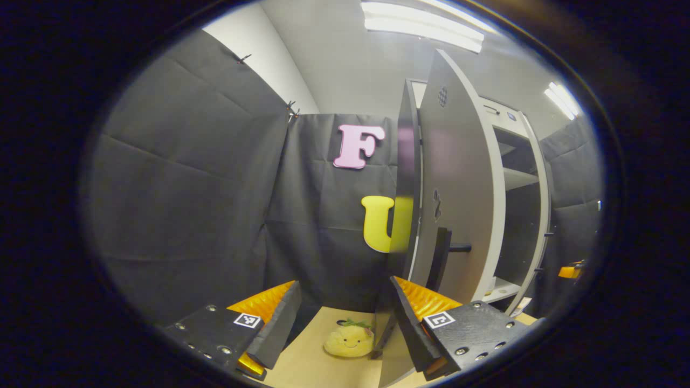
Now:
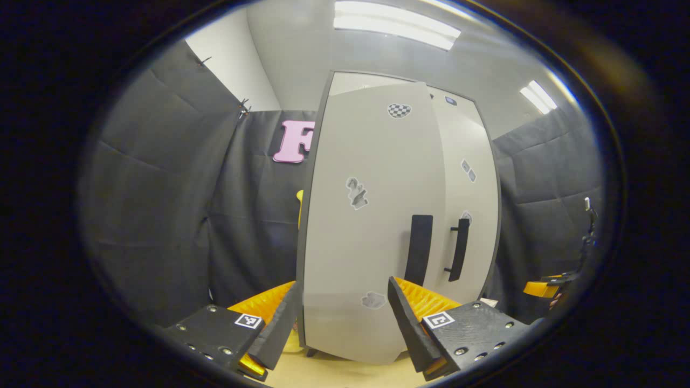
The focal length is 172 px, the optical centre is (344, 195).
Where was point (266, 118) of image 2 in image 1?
[319, 121]
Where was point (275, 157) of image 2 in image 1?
[335, 162]
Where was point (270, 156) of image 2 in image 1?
[331, 161]
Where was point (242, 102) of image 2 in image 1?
[289, 104]
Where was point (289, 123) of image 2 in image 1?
[346, 128]
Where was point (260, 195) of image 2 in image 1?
[322, 201]
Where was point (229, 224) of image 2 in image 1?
[289, 231]
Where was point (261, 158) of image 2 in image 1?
[321, 163]
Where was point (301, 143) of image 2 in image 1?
[361, 148]
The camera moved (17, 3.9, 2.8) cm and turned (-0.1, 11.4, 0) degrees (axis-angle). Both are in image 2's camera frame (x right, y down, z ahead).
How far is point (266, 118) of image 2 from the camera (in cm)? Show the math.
Same point in image 1: (319, 121)
Lens distortion: too large to triangulate
Depth by eye ≈ 104.7 cm
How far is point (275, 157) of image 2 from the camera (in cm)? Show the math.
Same point in image 1: (335, 162)
Lens distortion: too large to triangulate
Depth by eye ≈ 99.0 cm
